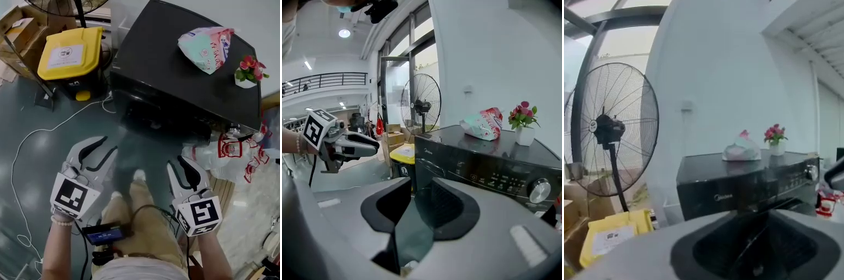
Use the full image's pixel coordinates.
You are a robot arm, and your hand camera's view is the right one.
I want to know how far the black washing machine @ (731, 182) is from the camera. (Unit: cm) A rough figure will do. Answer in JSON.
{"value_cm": 27}
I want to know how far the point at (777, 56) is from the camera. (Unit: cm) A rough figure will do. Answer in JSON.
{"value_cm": 115}
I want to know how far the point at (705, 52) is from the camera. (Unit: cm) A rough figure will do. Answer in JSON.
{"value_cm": 103}
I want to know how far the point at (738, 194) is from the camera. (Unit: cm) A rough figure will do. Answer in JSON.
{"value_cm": 27}
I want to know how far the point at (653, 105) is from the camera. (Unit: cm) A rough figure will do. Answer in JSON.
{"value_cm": 69}
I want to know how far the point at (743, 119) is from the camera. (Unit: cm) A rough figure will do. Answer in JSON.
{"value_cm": 107}
